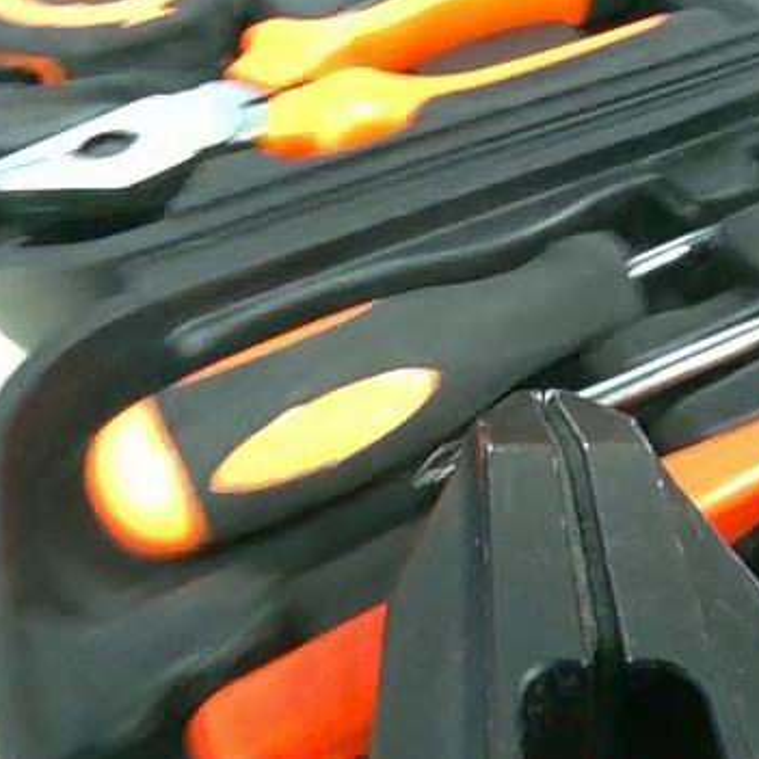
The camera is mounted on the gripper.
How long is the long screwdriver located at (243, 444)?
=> 103 millimetres
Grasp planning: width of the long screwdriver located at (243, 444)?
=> 23 millimetres
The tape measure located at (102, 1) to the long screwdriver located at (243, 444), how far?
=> 111 millimetres
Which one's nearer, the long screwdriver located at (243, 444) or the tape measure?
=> the long screwdriver
